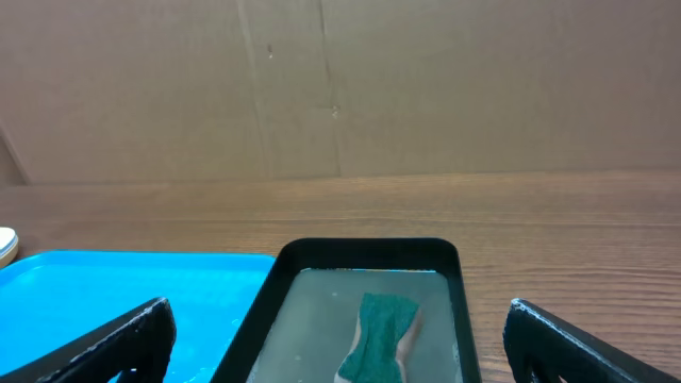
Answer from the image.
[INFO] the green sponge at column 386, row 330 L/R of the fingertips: right
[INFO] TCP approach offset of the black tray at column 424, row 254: 9.5 inches
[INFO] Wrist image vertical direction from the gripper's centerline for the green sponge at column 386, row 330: down
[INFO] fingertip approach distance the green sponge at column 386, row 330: 5.5 inches
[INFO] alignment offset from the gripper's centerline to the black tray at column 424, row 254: 3.6 inches to the right / 5.8 inches down
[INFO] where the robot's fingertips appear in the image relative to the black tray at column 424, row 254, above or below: below
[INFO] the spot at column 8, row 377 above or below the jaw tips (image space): below
